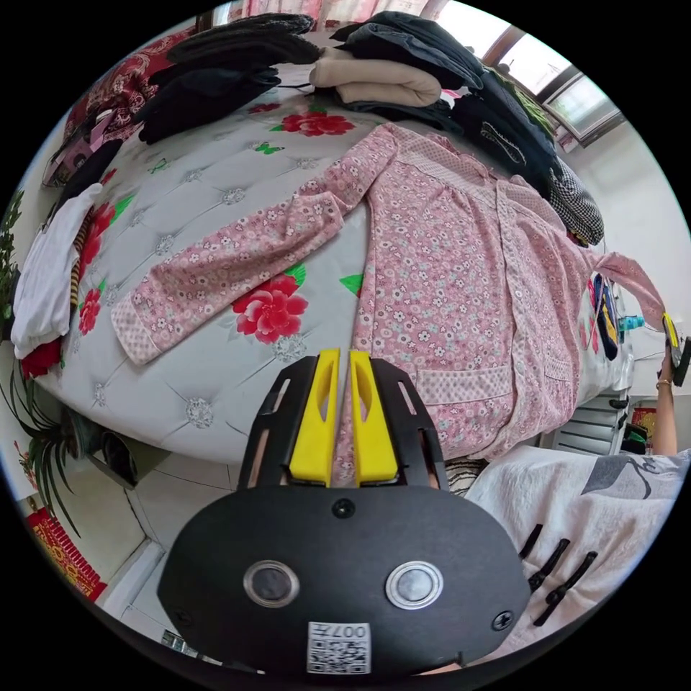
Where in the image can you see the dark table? not in frame
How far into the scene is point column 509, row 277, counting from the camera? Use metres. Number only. 0.23
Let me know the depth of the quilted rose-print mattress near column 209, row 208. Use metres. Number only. 0.18
